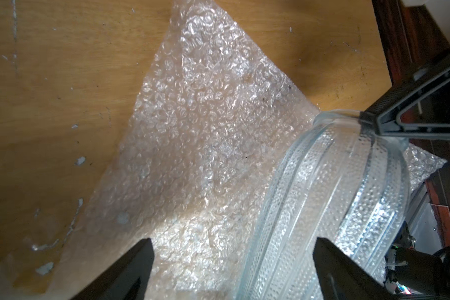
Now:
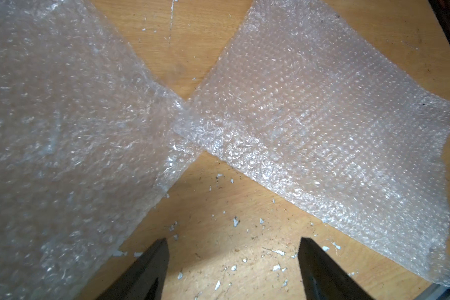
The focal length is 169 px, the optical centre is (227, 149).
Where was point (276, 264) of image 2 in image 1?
out of view
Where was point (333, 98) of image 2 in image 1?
[272, 123]
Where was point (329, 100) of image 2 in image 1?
[267, 127]
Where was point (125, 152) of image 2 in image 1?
out of view
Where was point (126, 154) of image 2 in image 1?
out of view
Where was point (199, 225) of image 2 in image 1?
out of view
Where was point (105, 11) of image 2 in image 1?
out of view
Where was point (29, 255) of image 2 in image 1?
out of view
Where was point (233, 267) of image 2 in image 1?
out of view
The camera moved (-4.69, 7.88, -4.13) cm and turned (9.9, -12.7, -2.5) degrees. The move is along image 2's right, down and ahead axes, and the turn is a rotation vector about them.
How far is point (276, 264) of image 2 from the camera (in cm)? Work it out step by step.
Match in image 1: out of view, so can't triangulate
Depth by eye: about 17.3 cm
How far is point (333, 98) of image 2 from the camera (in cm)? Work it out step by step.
Match in image 1: (272, 123)
Lens distortion: small
Corrected for the turn = (272, 123) rotated by (-9.9, 12.7, 2.5) degrees = (315, 155)
Disparity in y = 155 - 98 = 57 px
Pixels from centre = 155 - 149 = 6 px
Depth = (focal length * move down - pixels from centre * move ahead) / disparity = (169 * 7.88 - 6 * (-4.13)) / 57 = (1331.72 - (-24.78)) / 57 = 1356.5 / 57 = 23.8 cm
